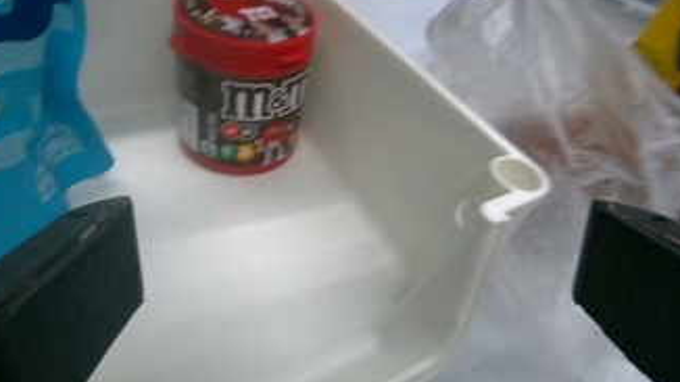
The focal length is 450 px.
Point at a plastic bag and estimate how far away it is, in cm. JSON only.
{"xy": [535, 59], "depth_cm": 17.1}
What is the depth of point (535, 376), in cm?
18.7
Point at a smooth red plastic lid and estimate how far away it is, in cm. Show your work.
Position in the image: (243, 32)
Endpoints: (175, 20), (312, 37)
Size in pixels = sqrt((312 - 175)^2 + (37 - 20)^2) = 138 px
Actual size: about 5.8 cm
Depth = focal length * actual size / size in pixels = 450 * 5.8 / 138 = 18.9 cm
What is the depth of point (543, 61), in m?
0.171
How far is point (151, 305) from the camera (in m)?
0.177
